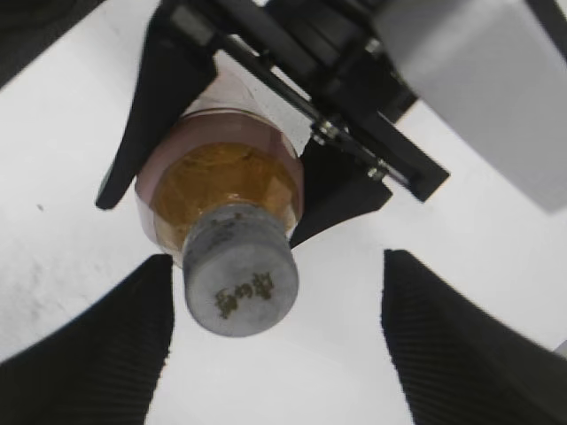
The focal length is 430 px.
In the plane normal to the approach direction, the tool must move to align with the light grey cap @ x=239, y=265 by 0.010 m left and 0.014 m up.
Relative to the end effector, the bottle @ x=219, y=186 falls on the left.
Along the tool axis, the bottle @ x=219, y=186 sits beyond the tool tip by 0.026 m.
